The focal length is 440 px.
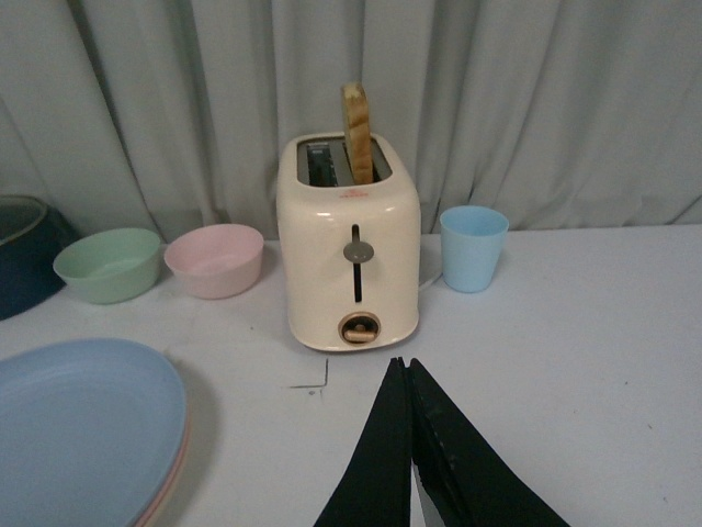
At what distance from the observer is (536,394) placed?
1.280ft

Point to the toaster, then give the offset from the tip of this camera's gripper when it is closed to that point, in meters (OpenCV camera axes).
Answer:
(349, 256), offset (-0.009, -0.032, 0.239)

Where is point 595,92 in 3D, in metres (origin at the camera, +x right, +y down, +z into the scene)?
(0.283, -0.205, 0.502)

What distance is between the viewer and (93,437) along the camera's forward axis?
356 millimetres

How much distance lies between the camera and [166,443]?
329 mm

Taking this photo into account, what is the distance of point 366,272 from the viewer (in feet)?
1.222

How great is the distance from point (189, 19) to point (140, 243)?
0.280 metres

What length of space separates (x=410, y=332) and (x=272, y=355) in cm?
13.9

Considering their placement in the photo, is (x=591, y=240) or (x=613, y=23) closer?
(x=613, y=23)

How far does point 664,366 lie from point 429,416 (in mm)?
445

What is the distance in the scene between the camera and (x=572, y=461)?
1.096 ft

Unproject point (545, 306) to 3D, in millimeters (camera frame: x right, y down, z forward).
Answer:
(220, 43, 493)

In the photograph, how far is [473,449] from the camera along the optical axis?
71 millimetres

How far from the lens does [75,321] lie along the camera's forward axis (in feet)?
1.624

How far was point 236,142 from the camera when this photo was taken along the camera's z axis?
52.1cm

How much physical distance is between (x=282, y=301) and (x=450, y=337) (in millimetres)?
195

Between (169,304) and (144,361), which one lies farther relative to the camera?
(169,304)

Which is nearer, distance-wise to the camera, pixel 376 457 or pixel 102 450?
pixel 376 457
